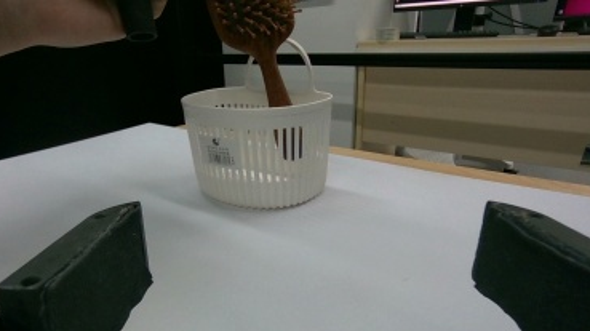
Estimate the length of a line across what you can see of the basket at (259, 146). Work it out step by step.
True span ~ 15.4 cm
Opposite edges: (195, 170), (330, 103)
Span in pixels = sqrt((330 - 195)**2 + (170 - 103)**2) = 151 px
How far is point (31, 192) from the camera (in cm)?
40.8
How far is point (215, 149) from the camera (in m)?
0.33
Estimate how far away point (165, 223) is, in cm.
33.1
